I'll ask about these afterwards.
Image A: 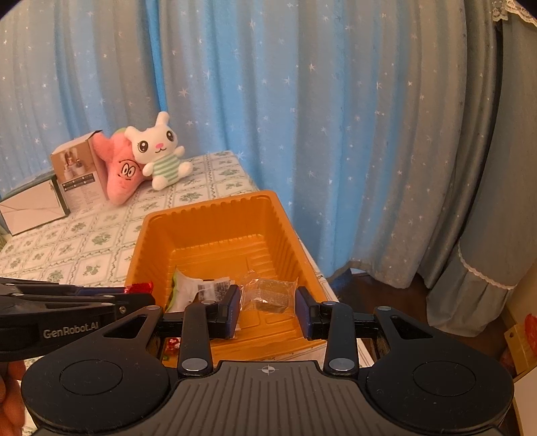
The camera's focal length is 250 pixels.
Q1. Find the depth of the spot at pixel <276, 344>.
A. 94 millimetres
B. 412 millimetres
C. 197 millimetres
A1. C

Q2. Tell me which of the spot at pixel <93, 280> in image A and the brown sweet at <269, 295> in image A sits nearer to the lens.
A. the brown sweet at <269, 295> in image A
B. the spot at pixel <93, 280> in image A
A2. A

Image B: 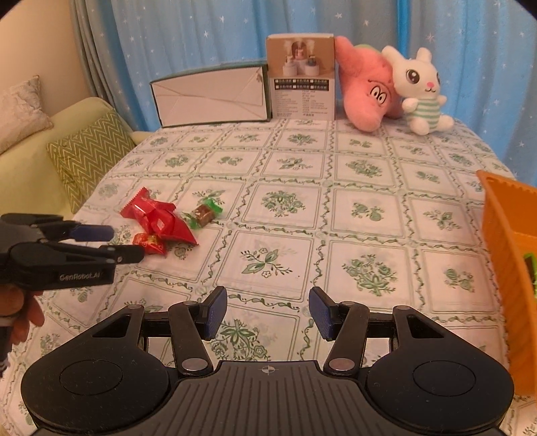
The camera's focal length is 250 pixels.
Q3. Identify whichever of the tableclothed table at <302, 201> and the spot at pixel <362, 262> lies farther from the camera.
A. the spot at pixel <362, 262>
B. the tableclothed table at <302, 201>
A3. B

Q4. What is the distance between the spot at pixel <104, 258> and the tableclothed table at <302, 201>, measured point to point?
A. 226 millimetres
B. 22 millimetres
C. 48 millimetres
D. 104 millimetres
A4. A

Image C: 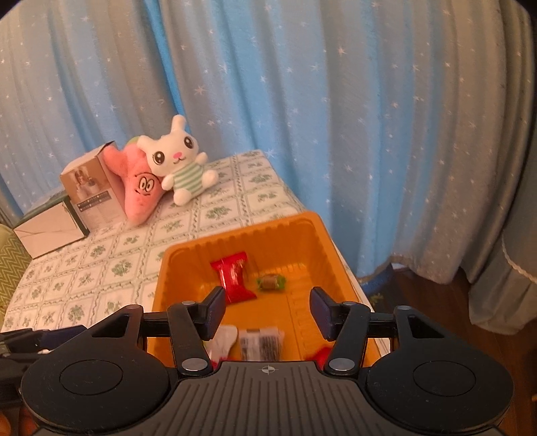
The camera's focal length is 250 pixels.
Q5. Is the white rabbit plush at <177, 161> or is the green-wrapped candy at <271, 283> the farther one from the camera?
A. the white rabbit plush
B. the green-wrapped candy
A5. A

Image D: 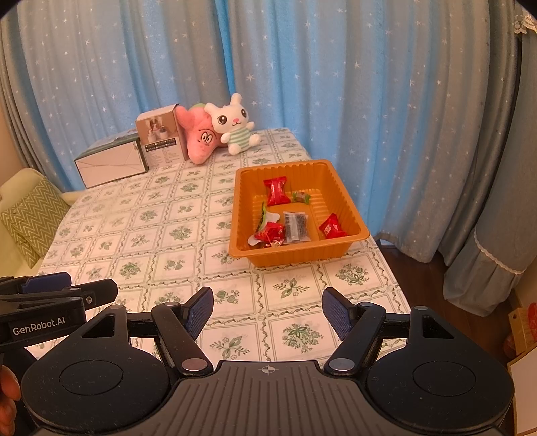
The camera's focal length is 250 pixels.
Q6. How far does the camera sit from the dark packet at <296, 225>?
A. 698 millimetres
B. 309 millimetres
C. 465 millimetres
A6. C

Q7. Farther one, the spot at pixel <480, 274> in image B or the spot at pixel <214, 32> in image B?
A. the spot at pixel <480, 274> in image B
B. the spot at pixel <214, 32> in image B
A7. B

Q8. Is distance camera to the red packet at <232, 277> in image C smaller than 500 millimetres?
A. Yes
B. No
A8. A

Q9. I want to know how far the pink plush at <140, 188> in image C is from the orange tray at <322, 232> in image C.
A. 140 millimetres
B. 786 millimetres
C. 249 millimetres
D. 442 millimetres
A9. D

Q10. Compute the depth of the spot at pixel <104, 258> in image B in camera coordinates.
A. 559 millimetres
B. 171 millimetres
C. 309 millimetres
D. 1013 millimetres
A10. B

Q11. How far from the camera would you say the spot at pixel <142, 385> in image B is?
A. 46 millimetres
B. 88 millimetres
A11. A

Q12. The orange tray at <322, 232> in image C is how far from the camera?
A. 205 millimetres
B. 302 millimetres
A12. B

